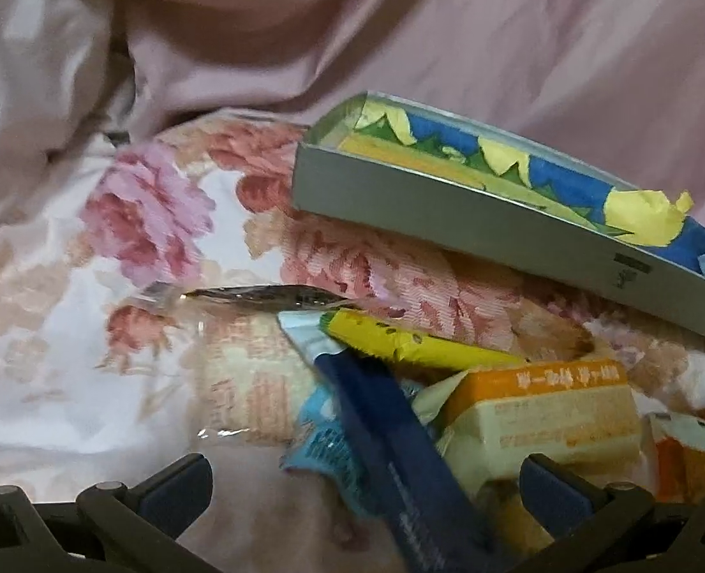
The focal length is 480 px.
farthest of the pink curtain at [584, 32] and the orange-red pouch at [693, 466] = The pink curtain.
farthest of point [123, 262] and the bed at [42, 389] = Point [123, 262].
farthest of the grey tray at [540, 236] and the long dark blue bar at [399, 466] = The grey tray.
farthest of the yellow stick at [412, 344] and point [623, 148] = Point [623, 148].
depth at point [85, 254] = 27 centimetres.
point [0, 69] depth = 22 centimetres.
